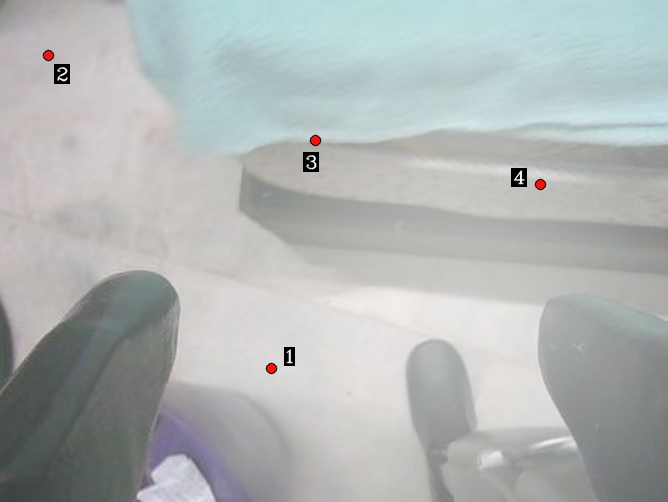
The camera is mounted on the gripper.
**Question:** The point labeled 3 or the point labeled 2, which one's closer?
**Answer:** The point labeled 3.

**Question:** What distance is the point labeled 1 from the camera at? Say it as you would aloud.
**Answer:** Six hundred sixty-six millimetres.

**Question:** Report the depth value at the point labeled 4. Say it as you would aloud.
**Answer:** Three hundred sixteen millimetres.

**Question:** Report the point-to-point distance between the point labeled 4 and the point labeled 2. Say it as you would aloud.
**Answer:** Seven hundred four millimetres.

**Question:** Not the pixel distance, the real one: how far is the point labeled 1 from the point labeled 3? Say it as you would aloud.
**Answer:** Four hundred thirty-two millimetres.

